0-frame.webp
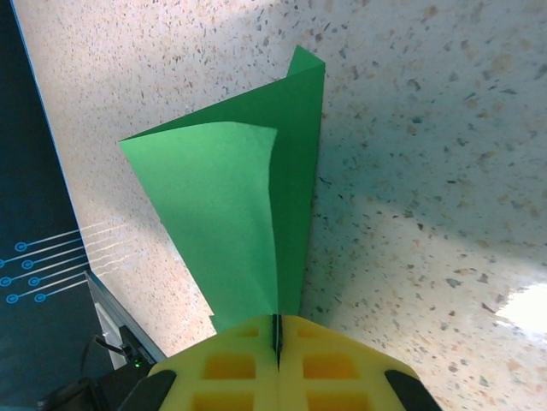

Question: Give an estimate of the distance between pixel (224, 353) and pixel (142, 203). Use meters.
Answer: Approximately 0.269 meters.

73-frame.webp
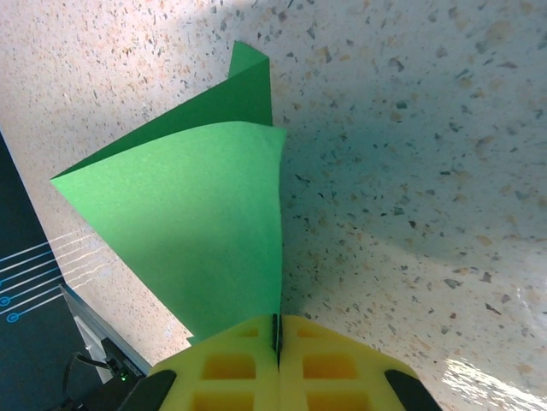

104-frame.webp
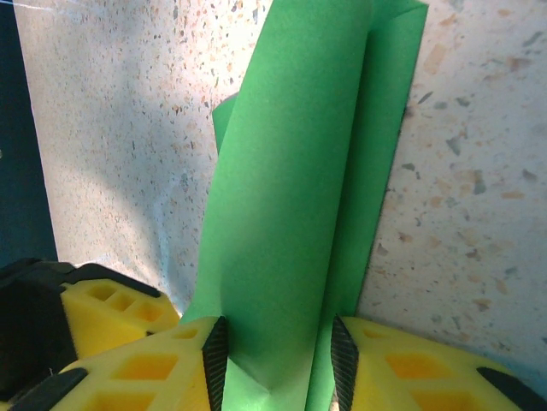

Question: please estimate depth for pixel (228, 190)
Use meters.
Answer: Roughly 0.081 meters.

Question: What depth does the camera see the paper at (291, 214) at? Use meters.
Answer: About 0.076 meters from the camera.

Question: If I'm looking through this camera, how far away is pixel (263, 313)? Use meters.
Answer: I'd say 0.085 meters.

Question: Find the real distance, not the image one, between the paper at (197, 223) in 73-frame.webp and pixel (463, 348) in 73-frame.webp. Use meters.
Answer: That's roughly 0.099 meters.

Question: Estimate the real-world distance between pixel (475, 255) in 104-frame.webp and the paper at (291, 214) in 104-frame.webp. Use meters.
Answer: Straight line: 0.039 meters.

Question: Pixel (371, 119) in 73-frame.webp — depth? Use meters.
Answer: 0.099 meters or so.

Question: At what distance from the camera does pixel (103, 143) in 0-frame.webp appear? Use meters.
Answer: About 0.349 meters from the camera.

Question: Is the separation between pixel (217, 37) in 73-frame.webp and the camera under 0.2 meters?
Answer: yes

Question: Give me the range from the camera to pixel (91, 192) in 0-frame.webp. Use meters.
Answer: 0.451 meters.

